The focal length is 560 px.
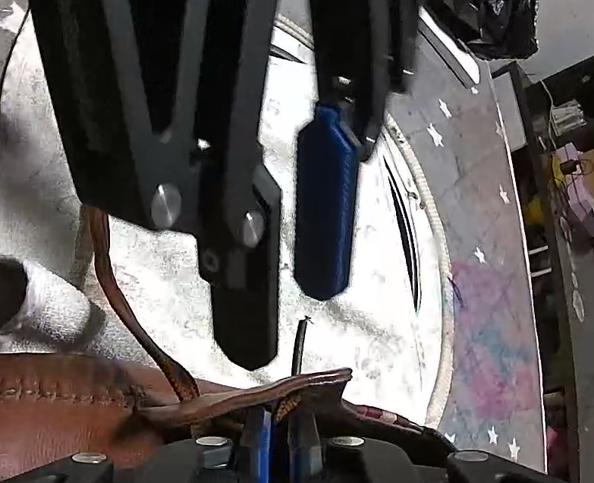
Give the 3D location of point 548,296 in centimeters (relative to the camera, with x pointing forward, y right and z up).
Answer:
(197.3, 95.2, -19.8)

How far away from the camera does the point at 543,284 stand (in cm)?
199.4

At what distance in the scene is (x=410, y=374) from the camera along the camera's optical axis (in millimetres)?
335

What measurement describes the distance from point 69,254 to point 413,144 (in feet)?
1.026

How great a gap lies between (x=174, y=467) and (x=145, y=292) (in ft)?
0.479

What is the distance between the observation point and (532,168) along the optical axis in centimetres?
218.9

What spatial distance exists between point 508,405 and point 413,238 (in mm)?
166

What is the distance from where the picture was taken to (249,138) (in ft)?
0.379

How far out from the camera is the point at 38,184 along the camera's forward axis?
0.654 feet

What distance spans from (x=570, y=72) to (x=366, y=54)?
2.621 m

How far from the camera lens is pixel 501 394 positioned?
42.0cm

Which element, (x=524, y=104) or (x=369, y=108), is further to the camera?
(x=524, y=104)

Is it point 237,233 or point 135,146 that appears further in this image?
point 237,233

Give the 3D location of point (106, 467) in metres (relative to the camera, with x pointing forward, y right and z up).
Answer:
(0.081, -0.030, -0.036)

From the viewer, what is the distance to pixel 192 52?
96 millimetres

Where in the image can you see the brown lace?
(113, 290)

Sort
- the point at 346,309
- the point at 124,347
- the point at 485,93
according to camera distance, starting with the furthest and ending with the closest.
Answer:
the point at 485,93, the point at 346,309, the point at 124,347

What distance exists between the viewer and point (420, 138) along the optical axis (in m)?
0.459
